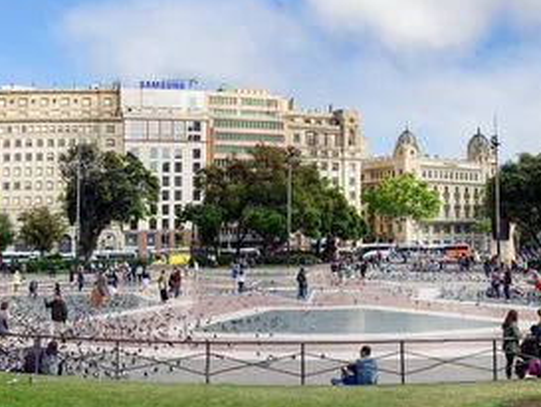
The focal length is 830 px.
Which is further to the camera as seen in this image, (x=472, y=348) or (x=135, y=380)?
(x=472, y=348)

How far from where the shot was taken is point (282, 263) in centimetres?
8016

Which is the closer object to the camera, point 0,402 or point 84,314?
point 0,402

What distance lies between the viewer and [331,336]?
87.6ft

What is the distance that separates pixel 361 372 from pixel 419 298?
25624mm

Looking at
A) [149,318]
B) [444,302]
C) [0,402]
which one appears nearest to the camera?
[0,402]

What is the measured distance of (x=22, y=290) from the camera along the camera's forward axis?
50.7 meters

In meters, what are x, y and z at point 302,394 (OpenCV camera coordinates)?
(0.56, 3.34, 14.73)

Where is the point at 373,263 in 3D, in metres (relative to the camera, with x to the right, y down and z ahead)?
(9.78, 5.61, 78.73)

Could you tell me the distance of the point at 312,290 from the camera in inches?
1927

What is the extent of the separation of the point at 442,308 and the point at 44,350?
21932 mm

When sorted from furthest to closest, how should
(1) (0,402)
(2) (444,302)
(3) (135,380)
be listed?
(2) (444,302), (3) (135,380), (1) (0,402)

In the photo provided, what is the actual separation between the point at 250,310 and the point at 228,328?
297 inches

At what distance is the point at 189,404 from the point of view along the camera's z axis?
13.9 metres

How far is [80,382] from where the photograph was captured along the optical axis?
16.5 m

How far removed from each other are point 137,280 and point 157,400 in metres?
46.4

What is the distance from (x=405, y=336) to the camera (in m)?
26.4

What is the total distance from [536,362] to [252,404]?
261 inches

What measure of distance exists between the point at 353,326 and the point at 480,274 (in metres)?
36.4

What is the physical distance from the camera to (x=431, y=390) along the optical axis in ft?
49.5

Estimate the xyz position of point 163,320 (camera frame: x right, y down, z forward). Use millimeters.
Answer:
(-3997, 4371, 31476)

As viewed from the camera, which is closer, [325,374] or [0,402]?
[0,402]

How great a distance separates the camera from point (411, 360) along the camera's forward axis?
21.1 metres
